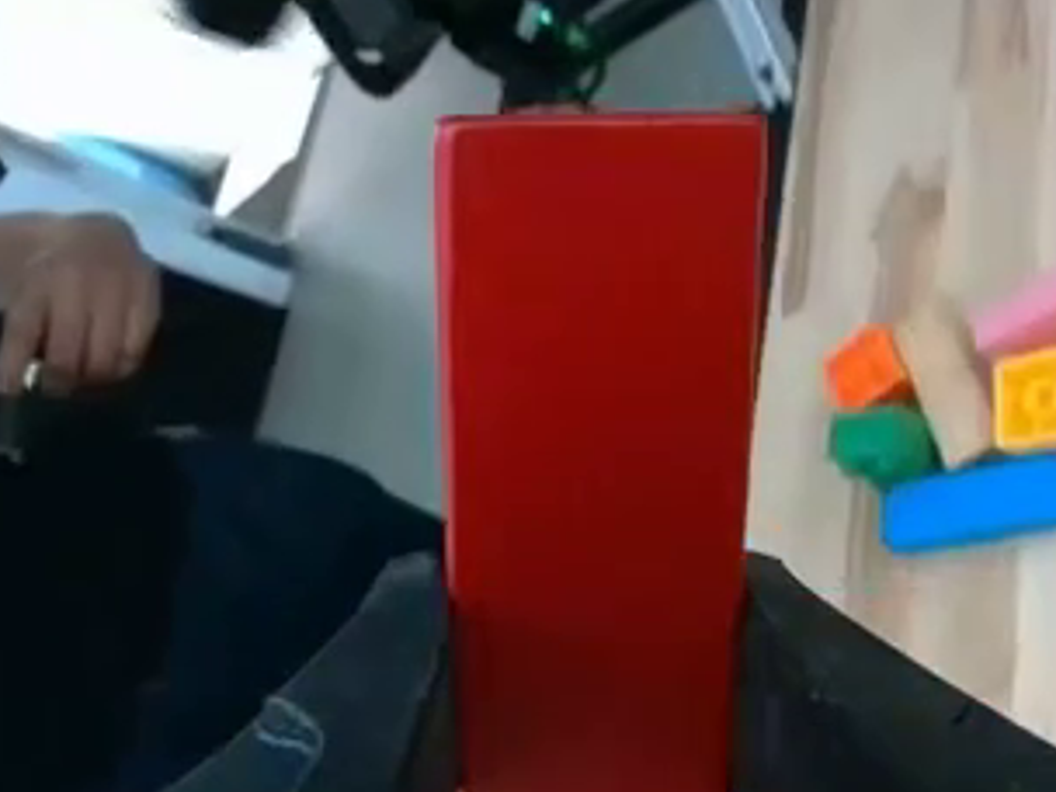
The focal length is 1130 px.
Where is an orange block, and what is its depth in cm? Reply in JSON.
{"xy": [1054, 383], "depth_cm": 38.5}
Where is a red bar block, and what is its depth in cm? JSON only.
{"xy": [599, 210], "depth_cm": 8.5}
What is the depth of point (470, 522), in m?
0.092
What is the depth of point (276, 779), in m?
0.065
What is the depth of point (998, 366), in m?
0.404
